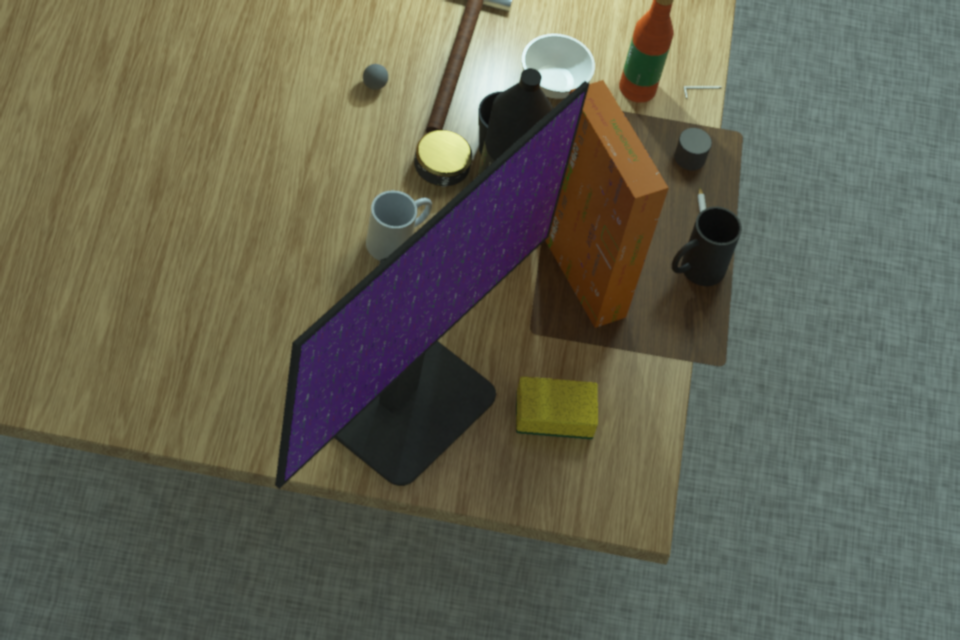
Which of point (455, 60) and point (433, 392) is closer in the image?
point (433, 392)

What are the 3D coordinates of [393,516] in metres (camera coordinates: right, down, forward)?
(-0.142, 0.323, 3.991)

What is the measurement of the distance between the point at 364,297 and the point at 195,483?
1.12m

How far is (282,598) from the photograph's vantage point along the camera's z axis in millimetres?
3884

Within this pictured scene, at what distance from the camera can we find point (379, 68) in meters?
3.68

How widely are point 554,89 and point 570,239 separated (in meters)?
0.30

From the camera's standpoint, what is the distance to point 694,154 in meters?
3.67

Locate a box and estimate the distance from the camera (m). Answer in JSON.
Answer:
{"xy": [606, 209], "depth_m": 3.350}

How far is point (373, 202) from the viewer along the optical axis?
3.48 meters

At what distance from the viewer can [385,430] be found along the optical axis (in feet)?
11.05

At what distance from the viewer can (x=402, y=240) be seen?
349.5 centimetres

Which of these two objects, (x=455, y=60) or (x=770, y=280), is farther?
(x=770, y=280)

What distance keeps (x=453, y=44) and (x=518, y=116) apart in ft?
1.33

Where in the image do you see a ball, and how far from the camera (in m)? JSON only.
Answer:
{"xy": [375, 76], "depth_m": 3.674}

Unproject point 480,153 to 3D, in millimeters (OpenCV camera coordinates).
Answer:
(1, -251, 3665)

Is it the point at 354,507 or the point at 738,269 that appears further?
the point at 738,269

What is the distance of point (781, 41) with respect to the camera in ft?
15.30

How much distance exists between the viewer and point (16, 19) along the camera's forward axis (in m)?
3.69

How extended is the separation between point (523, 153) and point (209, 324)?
1.953 ft
